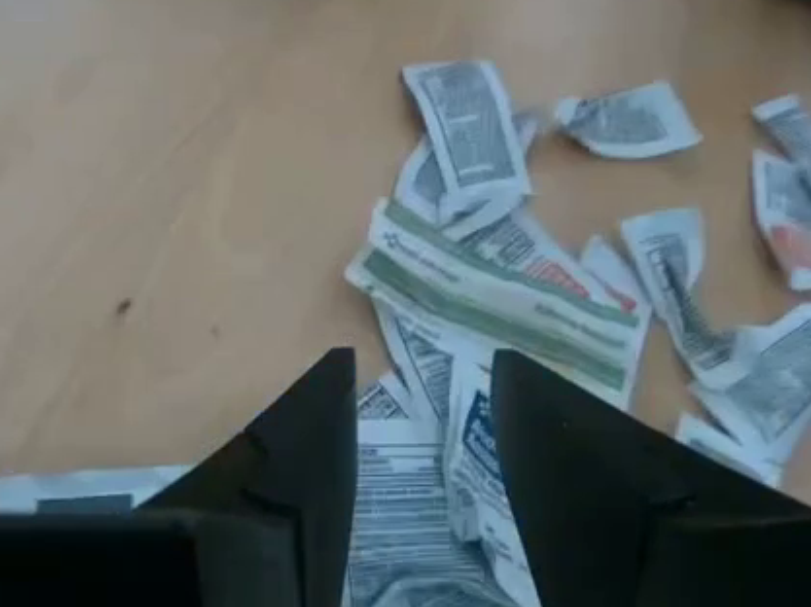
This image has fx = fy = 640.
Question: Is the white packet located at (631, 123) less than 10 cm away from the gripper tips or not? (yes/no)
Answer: No.

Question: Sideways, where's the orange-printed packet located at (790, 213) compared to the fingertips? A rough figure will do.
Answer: Right by 15 cm.

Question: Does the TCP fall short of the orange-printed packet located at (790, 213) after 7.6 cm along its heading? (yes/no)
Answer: Yes.

